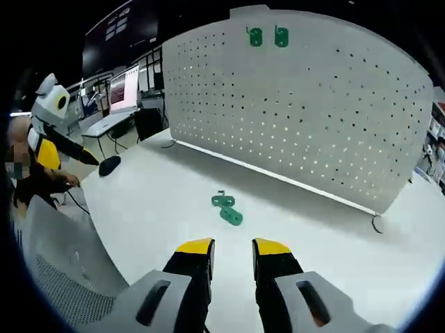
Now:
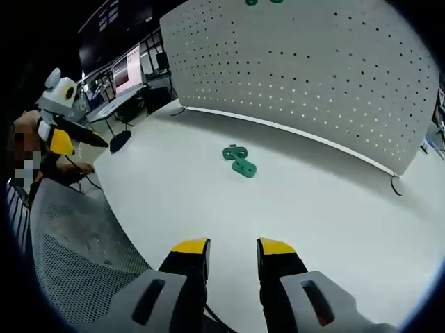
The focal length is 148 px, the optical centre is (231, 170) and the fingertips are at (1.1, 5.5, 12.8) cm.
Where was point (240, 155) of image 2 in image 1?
[228, 203]
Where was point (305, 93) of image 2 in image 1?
[295, 143]
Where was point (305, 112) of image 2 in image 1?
[293, 161]
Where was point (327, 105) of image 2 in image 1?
[315, 156]
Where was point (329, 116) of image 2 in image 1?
[316, 166]
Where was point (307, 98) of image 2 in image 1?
[296, 149]
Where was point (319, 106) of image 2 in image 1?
[307, 156]
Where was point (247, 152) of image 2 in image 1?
[235, 201]
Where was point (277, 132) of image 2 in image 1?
[264, 180]
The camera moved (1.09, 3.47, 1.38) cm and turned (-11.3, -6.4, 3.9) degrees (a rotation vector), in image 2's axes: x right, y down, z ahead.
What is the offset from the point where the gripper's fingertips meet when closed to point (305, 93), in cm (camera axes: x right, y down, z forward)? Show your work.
Match in image 1: (295, 143)
Lens distortion: too large to triangulate
Depth ≈ 23.3 cm
Right of the camera ≈ 14.5 cm
Down from the camera ≈ -15.2 cm
From the fingertips = (right, down, depth) - fingertips = (14.5, -15.2, 23.3) - (1.1, 5.5, 12.8) = (13.4, -20.7, 10.5) cm
If I closed now, would that point be between the fingertips? no
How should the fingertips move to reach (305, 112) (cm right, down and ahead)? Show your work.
Match in image 1: (293, 161)
Lens distortion: too large to triangulate
Depth ≈ 26.2 cm
Right of the camera ≈ 15.5 cm
Down from the camera ≈ -12.1 cm
From the fingertips = (right, down, depth) - fingertips = (15.5, -12.1, 26.2) - (1.1, 5.5, 12.8) = (14.4, -17.6, 13.4) cm
If I closed now, would that point be between the fingertips? no
